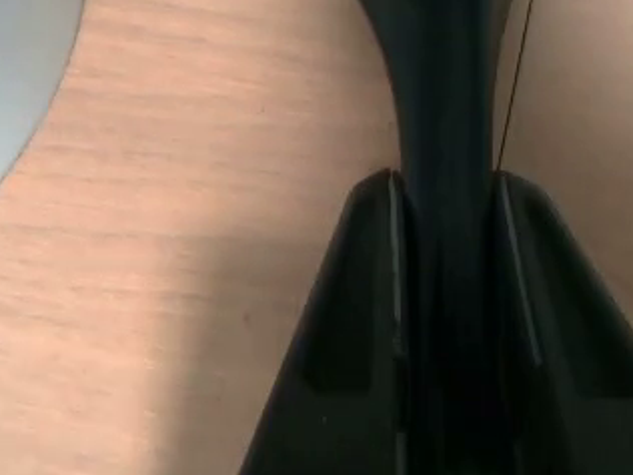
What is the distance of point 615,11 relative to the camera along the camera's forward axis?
14.3cm

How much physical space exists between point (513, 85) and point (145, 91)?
0.09 meters

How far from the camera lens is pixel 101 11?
0.17 meters

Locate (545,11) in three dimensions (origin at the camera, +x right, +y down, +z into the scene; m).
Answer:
(0.054, -0.053, 0.147)

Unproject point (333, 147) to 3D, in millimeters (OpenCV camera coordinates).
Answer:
(4, -21, 150)

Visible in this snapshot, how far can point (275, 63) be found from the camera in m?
0.16

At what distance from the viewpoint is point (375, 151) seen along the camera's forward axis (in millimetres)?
148

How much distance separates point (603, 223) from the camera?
0.14m

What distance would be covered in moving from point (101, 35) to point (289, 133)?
5.6cm

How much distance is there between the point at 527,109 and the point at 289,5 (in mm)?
62

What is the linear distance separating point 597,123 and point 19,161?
13.8cm

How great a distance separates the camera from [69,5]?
0.17 m

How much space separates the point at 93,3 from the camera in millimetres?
171

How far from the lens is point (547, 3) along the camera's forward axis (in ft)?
0.48

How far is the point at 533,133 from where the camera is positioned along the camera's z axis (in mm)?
143

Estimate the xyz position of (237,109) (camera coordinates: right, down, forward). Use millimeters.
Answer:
(-18, -30, 157)
